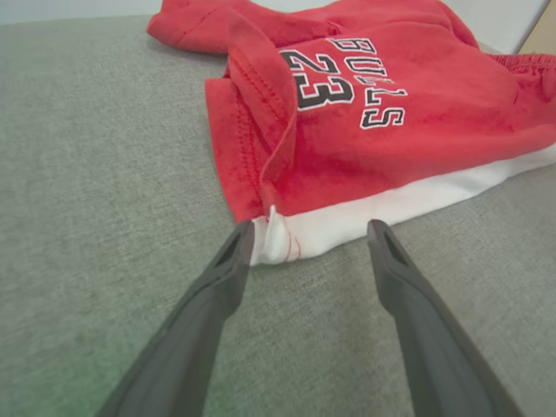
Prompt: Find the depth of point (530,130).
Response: 6.3 inches

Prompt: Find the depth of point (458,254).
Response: 5.1 inches

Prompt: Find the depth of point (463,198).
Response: 6.1 inches

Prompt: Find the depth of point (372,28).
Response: 6.7 inches

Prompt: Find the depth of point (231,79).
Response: 5.4 inches

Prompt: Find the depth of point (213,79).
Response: 5.5 inches

